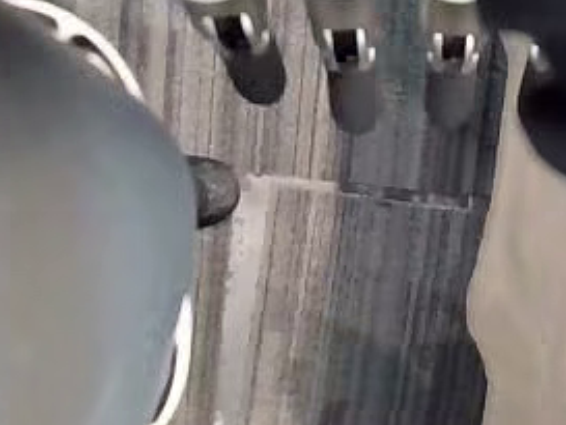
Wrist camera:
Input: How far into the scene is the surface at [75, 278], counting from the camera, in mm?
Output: The depth is 124 millimetres.
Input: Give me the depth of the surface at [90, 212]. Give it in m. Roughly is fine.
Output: I'd estimate 0.13 metres.
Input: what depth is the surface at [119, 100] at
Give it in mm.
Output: It's roughly 168 millimetres from the lens.
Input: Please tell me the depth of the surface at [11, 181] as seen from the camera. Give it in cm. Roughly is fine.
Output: Roughly 11 centimetres from the viewpoint.
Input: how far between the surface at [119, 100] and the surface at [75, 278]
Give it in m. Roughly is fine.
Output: I'd say 0.06 metres.
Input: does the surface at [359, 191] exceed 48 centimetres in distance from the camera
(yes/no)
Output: yes
